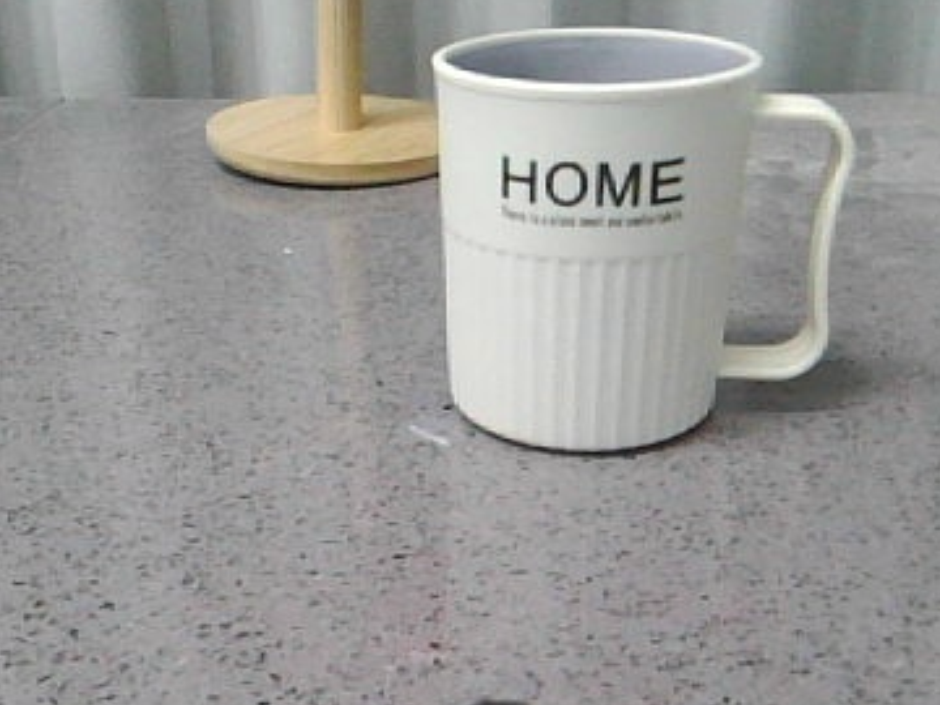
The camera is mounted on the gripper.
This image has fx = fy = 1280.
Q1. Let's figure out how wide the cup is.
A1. 104 mm

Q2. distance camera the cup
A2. 314 mm

